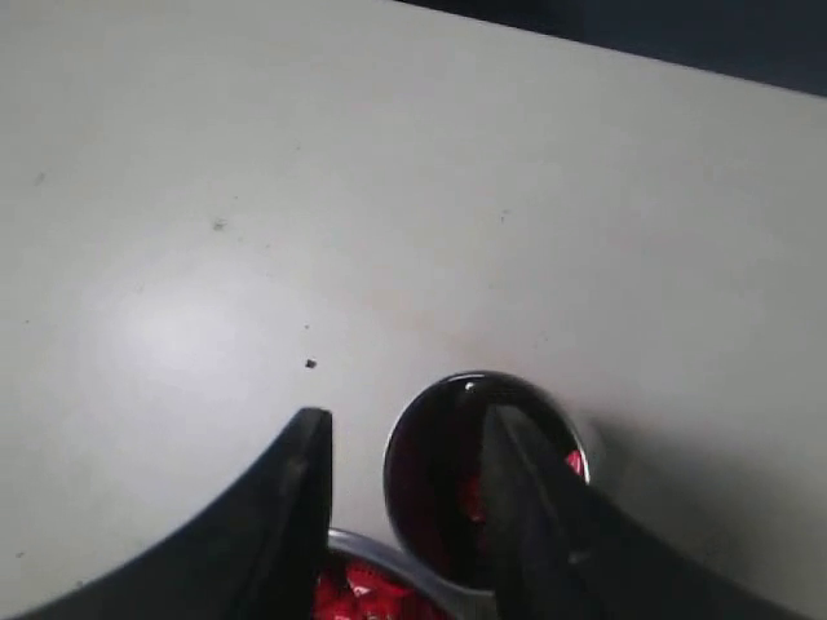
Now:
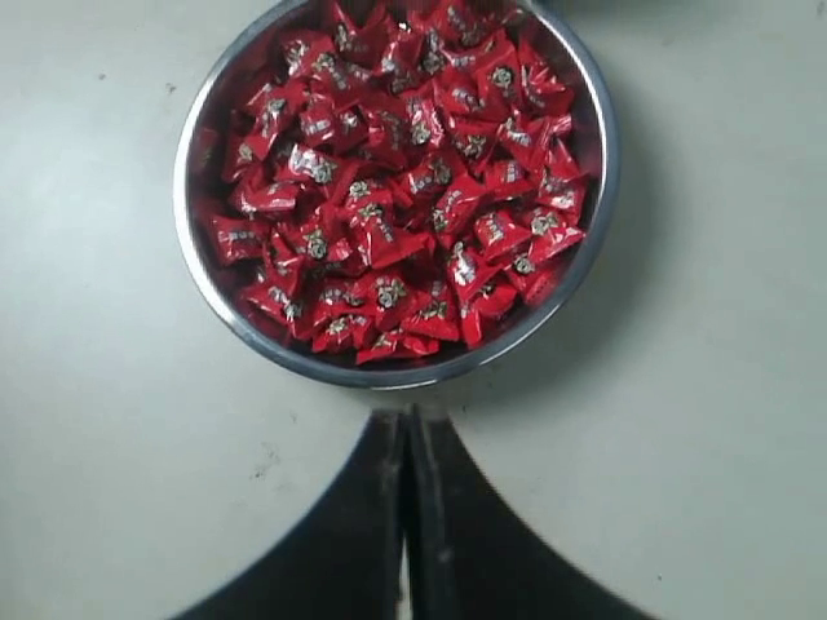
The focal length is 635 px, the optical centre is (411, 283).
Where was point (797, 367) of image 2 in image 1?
out of view
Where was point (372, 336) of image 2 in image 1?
out of view
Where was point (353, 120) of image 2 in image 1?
out of view
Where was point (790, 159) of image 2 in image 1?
out of view
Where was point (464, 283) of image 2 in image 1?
out of view
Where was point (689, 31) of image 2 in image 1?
out of view
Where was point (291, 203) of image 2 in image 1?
out of view
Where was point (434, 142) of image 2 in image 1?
out of view
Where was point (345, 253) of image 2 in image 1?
out of view
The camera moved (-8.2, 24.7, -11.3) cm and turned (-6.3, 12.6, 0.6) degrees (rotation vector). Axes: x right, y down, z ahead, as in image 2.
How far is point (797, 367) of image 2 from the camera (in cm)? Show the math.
In image 1: out of view, so can't triangulate
Depth ≈ 31.6 cm
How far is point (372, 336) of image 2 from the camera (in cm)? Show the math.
In image 1: out of view, so can't triangulate
Depth ≈ 33.2 cm
